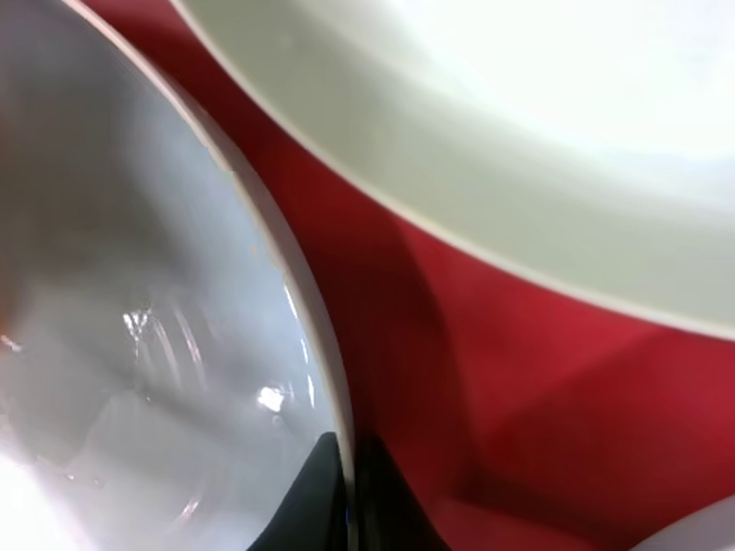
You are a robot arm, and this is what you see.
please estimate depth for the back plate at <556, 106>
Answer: approx. 70 mm
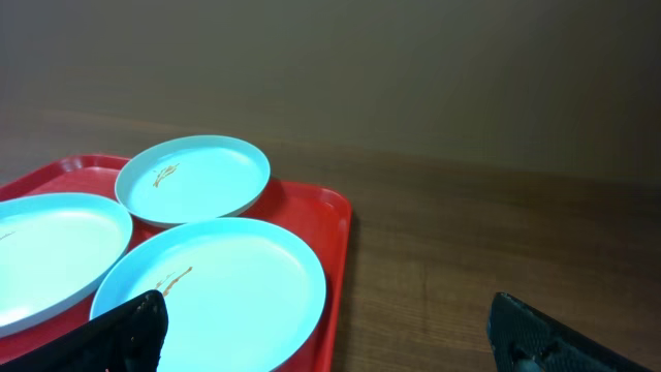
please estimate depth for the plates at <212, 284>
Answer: approx. 307 mm
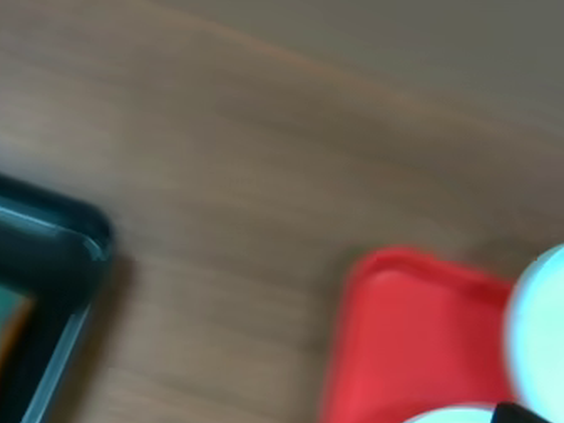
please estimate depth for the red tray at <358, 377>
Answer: approx. 385 mm
